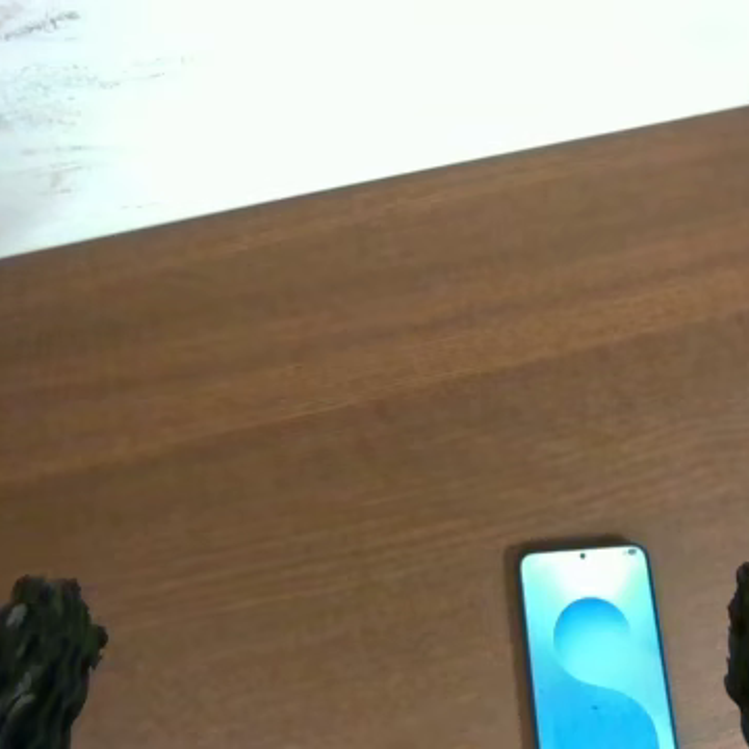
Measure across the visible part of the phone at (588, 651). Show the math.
Physical size ≈ 7.3 cm
Endpoints: (529, 657), (660, 644)
Size in pixels = √((660 - 529)² + (657 - 644)²) = 132 px
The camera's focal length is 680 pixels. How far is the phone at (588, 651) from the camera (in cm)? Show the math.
Distance from the camera = focal length × physical size / size in pixels = 680 × 7.3 / 132 = 37.6 cm
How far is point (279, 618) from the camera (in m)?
0.379
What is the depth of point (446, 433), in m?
0.411
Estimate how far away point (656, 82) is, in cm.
43.2
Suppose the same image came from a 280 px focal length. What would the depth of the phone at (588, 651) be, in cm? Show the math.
Distance from the camera = focal length × physical size / size in pixels = 280 × 7.3 / 132 = 15.5 cm
